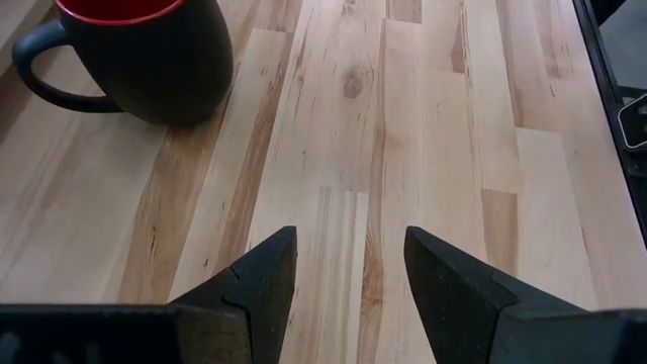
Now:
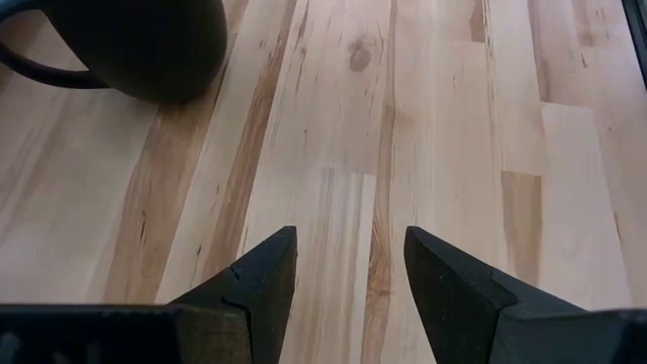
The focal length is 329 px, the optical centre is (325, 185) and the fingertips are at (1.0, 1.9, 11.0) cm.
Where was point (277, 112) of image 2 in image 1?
[278, 135]
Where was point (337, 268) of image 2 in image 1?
[333, 279]
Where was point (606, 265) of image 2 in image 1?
[576, 275]
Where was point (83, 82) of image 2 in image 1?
[100, 106]
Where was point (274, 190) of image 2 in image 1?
[275, 208]
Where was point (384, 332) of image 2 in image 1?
[377, 338]
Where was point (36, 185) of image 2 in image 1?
[52, 201]
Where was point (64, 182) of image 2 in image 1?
[78, 199]
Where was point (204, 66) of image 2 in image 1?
[212, 93]
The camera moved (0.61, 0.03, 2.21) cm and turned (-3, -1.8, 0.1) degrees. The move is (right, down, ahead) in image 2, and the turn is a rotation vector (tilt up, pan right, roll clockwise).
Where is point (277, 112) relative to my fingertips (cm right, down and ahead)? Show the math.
In image 1: (278, 135)
Lens distortion: small, but the parallax is too slight for a reliable depth
Depth by eye ≈ 26.0 cm
Right of the camera = (x - centre x) · depth / focal length = (277 - 325) · 26.0 / 329 = -3.8 cm
Down from the camera = (y - centre y) · depth / focal length = (112 - 185) · 26.0 / 329 = -5.8 cm
From the fingertips = (right, down, depth) - fingertips = (-3.8, -5.8, 26.0) - (1.0, 1.9, 11.0) = (-4.8, -7.7, 15.0) cm
Between the fingers? no
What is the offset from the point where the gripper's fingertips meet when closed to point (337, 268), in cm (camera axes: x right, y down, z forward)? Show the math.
In image 1: (333, 279)
Lens distortion: small
Corrected for the turn = (333, 279) rotated by (3, 1.8, -0.1) degrees = (343, 261)
Shift in y = 261 - 268 = -7 px, too small to triangulate
Depth by eye ≈ 21.8 cm
Right of the camera = (x - centre x) · depth / focal length = (337 - 325) · 21.8 / 329 = 0.8 cm
Down from the camera = (y - centre y) · depth / focal length = (268 - 185) · 21.8 / 329 = 5.5 cm
From the fingertips = (right, down, depth) - fingertips = (0.8, 5.5, 21.8) - (1.0, 1.9, 11.0) = (-0.2, 3.6, 10.8) cm
Between the fingers? no
